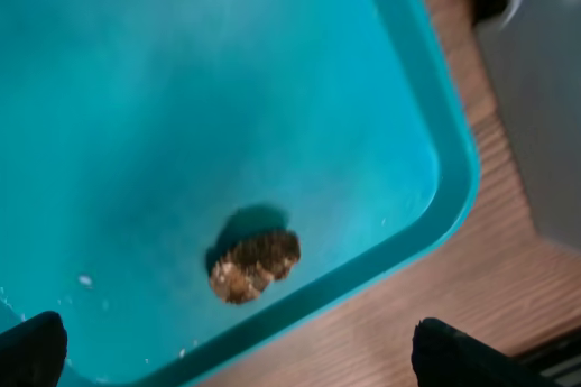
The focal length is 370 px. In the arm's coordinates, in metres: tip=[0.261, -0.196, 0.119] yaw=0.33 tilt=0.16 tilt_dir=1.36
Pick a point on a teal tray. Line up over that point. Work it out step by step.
Teal tray: pixel (119, 130)
Going straight down, the gripper lands at: (222, 192)
Gap right in the picture ~ -0.055 m
Gap up in the picture ~ 0.036 m
Picture right, in the arm's axes = (cos(yaw), sin(yaw)) = (cos(0.33), sin(0.33)) = (0.946, 0.324)
Picture up, in the arm's axes = (-sin(yaw), cos(yaw)) = (-0.324, 0.946)
Move = gap right * picture right + gap up * picture up = -0.055 * (0.946, 0.324) + 0.036 * (-0.324, 0.946) = (-0.064, 0.016) m
Goal = tip + move = (0.261, -0.196) + (-0.064, 0.016) = (0.197, -0.180) m
Distance to move = sqrt((-0.064)**2 + 0.016**2) = 0.066 m
Lined up to begin with (within 0.02 m)? 0.066 >= 0.02, so no
